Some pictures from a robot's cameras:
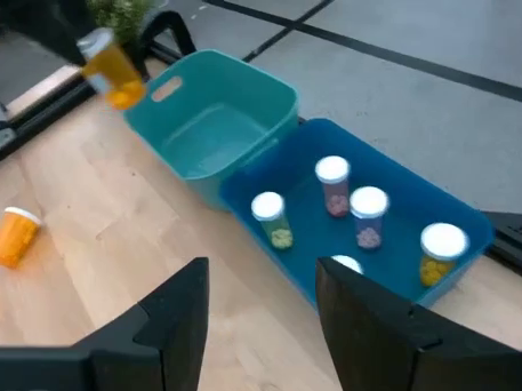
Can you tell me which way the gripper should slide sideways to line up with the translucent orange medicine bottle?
left

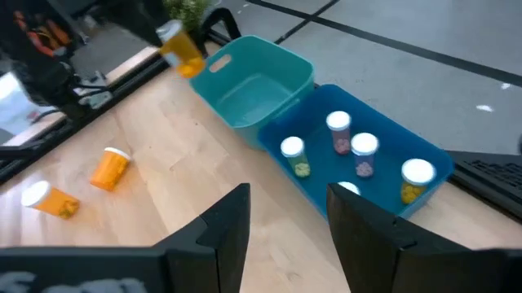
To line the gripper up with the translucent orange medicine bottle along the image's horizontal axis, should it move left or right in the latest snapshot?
left

